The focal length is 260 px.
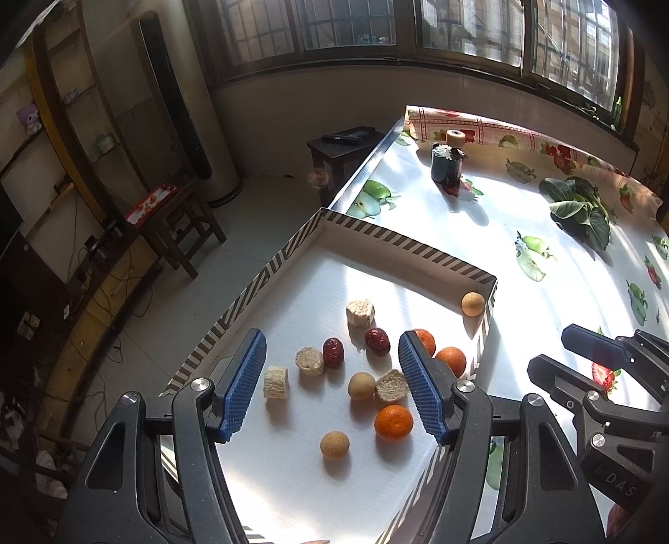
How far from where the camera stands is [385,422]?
6.85 inches

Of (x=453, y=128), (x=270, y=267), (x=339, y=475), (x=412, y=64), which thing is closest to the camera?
(x=339, y=475)

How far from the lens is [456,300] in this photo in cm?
26.2

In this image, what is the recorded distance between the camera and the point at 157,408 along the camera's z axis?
0.064 m

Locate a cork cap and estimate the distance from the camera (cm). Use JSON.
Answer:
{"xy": [455, 138], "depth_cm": 33.7}

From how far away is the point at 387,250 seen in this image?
0.293 meters

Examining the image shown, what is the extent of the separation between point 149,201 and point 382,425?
4.826 feet

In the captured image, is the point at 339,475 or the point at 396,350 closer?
the point at 339,475

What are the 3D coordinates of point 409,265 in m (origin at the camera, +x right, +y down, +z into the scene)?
(0.090, -0.010, 0.288)

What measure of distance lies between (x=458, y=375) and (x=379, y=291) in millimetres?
124

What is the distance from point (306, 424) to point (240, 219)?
163.5 centimetres

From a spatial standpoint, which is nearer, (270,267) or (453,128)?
(270,267)

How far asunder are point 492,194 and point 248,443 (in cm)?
49.7

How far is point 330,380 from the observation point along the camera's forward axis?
0.221 m

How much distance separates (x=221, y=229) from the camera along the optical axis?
5.244ft

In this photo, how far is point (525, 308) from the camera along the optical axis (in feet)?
0.798

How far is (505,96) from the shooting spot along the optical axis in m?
0.786

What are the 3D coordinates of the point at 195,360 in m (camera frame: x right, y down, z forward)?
(-0.129, 0.082, 0.211)
